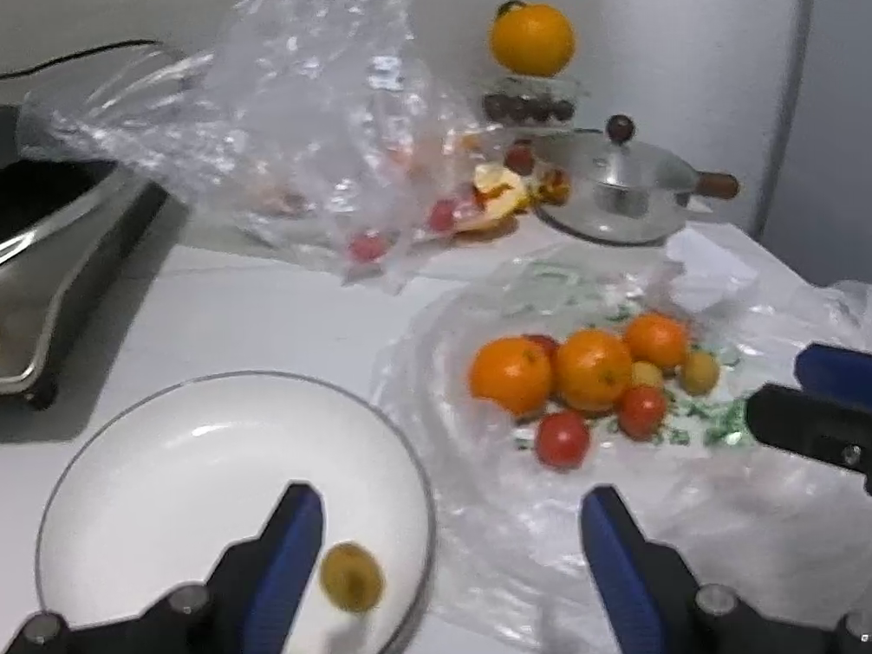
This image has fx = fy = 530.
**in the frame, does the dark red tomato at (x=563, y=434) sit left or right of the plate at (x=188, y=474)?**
right

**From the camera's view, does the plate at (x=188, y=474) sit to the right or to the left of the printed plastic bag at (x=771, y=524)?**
left

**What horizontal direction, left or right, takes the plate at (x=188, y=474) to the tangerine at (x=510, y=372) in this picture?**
right

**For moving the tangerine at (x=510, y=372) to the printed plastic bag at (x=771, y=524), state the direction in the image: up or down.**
down

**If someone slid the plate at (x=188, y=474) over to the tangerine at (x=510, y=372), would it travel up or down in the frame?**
up

